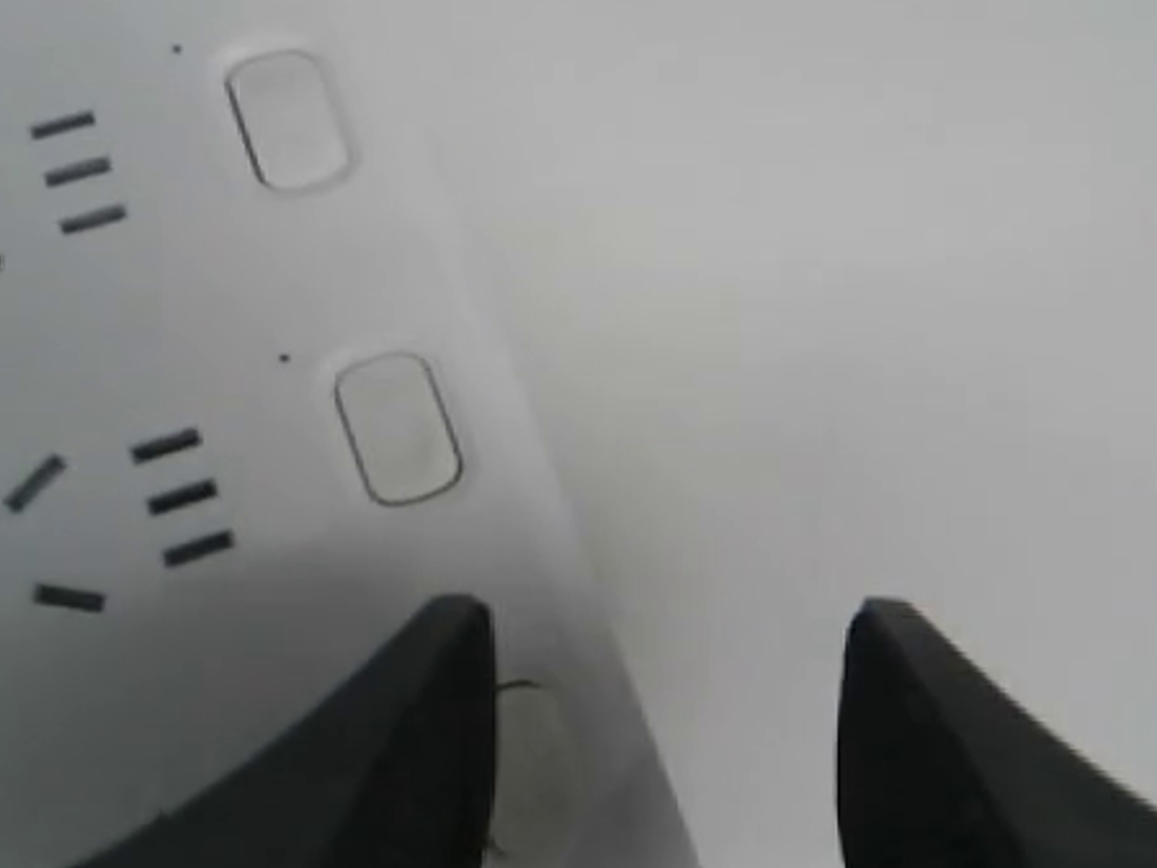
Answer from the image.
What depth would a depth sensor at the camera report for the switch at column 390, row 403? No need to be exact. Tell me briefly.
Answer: The switch at column 390, row 403 lies at roughly 15 cm from the camera.
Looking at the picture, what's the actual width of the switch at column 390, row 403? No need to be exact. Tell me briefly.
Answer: The width across the switch at column 390, row 403 works out to 1 cm.
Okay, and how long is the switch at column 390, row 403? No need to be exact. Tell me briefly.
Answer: The estimated length of the switch at column 390, row 403 is 2 cm.
